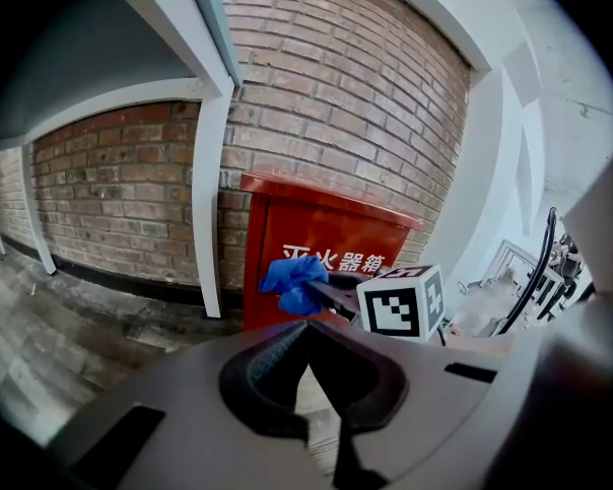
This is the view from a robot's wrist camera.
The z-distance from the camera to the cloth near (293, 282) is 25 centimeters.
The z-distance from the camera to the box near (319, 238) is 26 centimeters.
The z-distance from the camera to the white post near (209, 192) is 32 centimeters.
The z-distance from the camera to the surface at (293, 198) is 21 centimeters.
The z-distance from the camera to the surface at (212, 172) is 31 centimeters.
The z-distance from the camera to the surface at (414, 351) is 5 centimeters.
